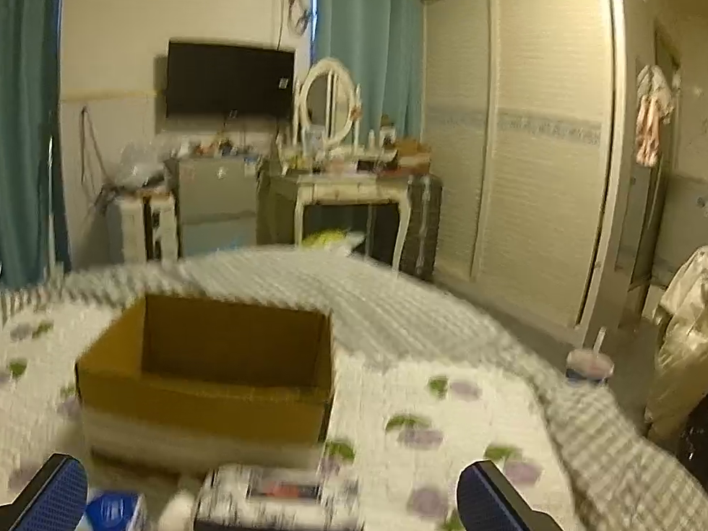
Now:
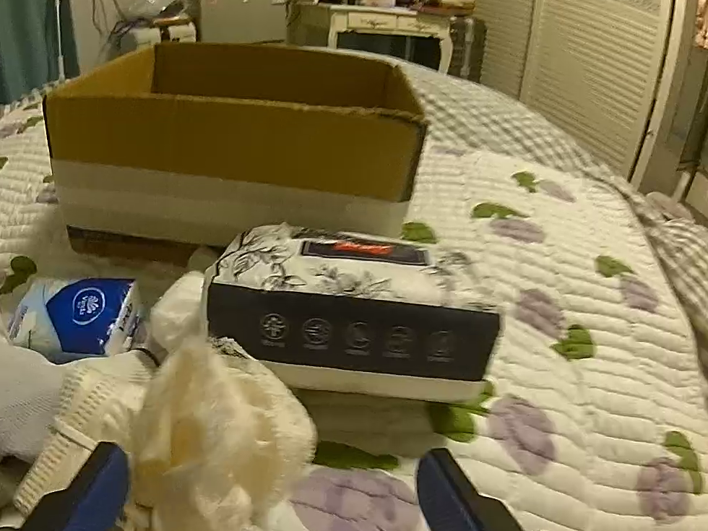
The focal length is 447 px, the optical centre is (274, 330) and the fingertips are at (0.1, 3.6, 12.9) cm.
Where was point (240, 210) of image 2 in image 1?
[212, 448]
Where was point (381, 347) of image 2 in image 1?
out of view
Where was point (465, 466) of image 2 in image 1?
out of view
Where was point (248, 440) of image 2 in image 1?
out of view
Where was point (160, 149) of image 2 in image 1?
[158, 415]
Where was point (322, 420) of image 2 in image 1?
out of view
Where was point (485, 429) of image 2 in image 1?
out of view
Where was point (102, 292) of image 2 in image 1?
[121, 504]
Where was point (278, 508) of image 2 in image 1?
out of view
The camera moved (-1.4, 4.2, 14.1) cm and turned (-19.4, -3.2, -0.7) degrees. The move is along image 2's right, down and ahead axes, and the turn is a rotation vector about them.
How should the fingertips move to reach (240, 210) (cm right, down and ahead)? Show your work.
Same point in image 1: (212, 448)
Lens distortion: too large to triangulate
Estimated depth ~ 24.1 cm
Right of the camera = (x - centre x) * depth / focal length = (240 - 274) * 24.1 / 447 = -1.8 cm
Down from the camera = (y - centre y) * depth / focal length = (210 - 330) * 24.1 / 447 = -6.5 cm
Offset = (right, down, depth) - fingertips = (-1.8, -6.5, 24.1) - (0.1, 3.6, 12.9) = (-1.9, -10.1, 11.2) cm
Would the fingertips close on that exact spot? no
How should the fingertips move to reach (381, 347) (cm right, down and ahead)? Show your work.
Same point in image 1: out of view, so can't triangulate
Estimated depth ~ 16.5 cm
Right of the camera = (x - centre x) * depth / focal length = (381 - 274) * 16.5 / 447 = 3.9 cm
Down from the camera = (y - centre y) * depth / focal length = (347 - 330) * 16.5 / 447 = 0.6 cm
Offset = (right, down, depth) - fingertips = (3.9, 0.6, 16.5) - (0.1, 3.6, 12.9) = (3.8, -3.0, 3.6) cm
Would the fingertips close on that exact spot? no
